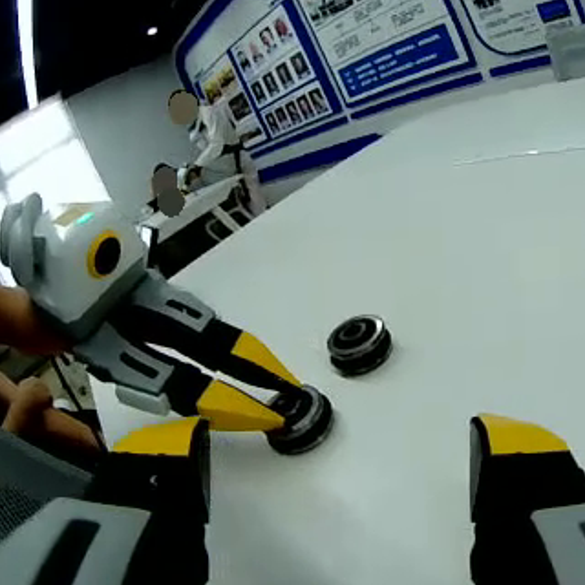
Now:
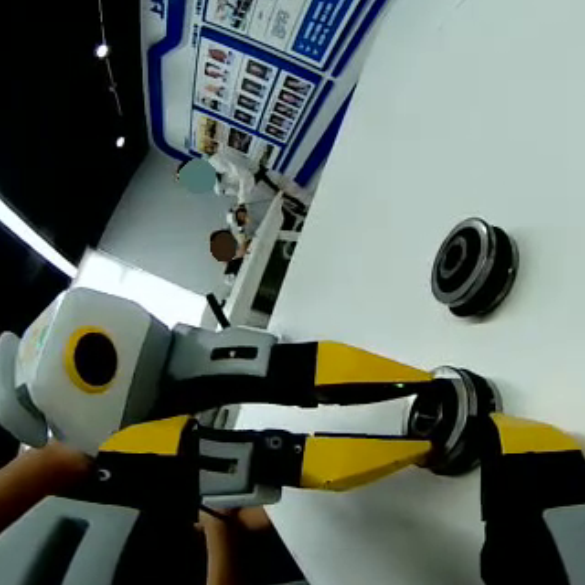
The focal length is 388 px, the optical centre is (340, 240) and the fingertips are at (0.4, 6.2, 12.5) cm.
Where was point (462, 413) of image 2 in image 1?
[312, 415]
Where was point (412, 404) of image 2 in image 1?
[277, 395]
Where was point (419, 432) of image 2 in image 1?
[279, 412]
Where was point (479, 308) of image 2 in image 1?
[349, 368]
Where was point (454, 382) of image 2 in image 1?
[312, 396]
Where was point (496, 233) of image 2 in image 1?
[385, 334]
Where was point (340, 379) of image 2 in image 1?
[247, 357]
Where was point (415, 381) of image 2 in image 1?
[290, 382]
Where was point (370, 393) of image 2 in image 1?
[256, 376]
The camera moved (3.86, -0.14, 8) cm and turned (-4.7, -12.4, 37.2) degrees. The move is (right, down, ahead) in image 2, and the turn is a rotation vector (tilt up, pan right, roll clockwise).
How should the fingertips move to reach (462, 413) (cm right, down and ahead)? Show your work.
In image 1: (312, 415)
Lens distortion: noticeable, but triangulation still works here
Corrected for the turn = (312, 415) rotated by (4.7, 12.4, -37.2) degrees = (493, 341)
Disparity in y = 341 − 413 = -72 px
Pixels from centre = 341 − 240 = 101 px
Depth = (focal length × move down − pixels from centre × move ahead) ÷ disparity = (388 × (-0.14) − 101 × 8) ÷ (-72) = (-54.32 − 808) ÷ (-72) = -862.32 ÷ (-72) = 12.0 cm
Right of the camera ≈ 4.2 cm
Down from the camera ≈ 6.0 cm
From the fingertips = (right, down, depth) − fingertips = (4.2, 6.0, 12.0) − (0.4, 6.2, 12.5) = (3.8, -0.2, -0.5) cm
Between the fingers? maybe
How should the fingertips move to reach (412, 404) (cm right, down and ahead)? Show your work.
In image 1: (277, 395)
Lens distortion: noticeable, but triangulation still works here
Corrected for the turn = (277, 395) rotated by (4.7, 12.4, -37.2) degrees = (451, 343)
Disparity in y = 343 − 404 = -61 px
Pixels from centre = 343 − 240 = 103 px
Depth = (focal length × move down − pixels from centre × move ahead) ÷ disparity = (388 × (-0.14) − 103 × 8) ÷ (-61) = (-54.32 − 824) ÷ (-61) = -878.32 ÷ (-61) = 14.4 cm
Right of the camera ≈ 2.9 cm
Down from the camera ≈ 6.6 cm
From the fingertips = (right, down, depth) − fingertips = (2.9, 6.6, 14.4) − (0.4, 6.2, 12.5) = (2.5, 0.4, 1.9) cm
Between the fingers? no
